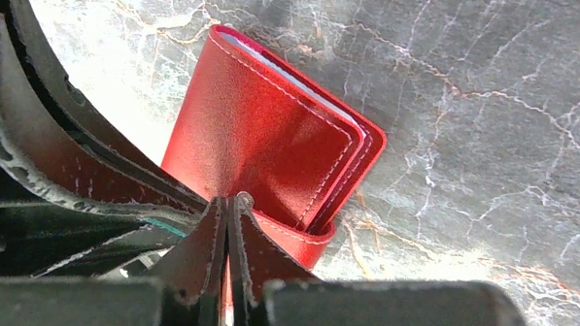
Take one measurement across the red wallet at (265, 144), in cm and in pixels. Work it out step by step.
Physical size ≈ 7.5 cm
Endpoints: (187, 90), (346, 199)
Size in the image = √((346 - 187)² + (199 - 90)²) = 193 px
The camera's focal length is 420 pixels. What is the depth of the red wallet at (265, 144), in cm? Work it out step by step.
Depth = focal length · physical size / size in the image = 420 · 7.5 / 193 = 16.3 cm
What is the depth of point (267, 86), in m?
0.148
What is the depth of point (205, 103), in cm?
16.6
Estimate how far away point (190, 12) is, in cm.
18.1
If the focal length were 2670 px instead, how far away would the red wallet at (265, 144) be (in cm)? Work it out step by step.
Depth = focal length · physical size / size in the image = 2670 · 7.5 / 193 = 103.8 cm
